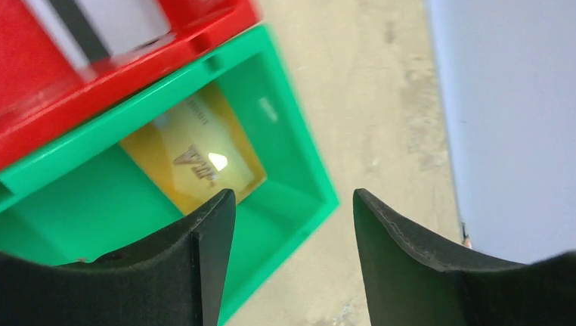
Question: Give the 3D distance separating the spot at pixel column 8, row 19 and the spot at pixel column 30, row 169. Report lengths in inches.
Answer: 3.8 in

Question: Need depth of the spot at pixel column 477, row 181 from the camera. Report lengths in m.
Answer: 0.488 m

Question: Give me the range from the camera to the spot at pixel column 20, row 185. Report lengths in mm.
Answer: 110 mm

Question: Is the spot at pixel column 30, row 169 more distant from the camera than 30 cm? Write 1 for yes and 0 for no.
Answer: 0

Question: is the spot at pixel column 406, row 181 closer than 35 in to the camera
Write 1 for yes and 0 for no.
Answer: 1

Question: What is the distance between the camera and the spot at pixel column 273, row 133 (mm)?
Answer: 198 mm

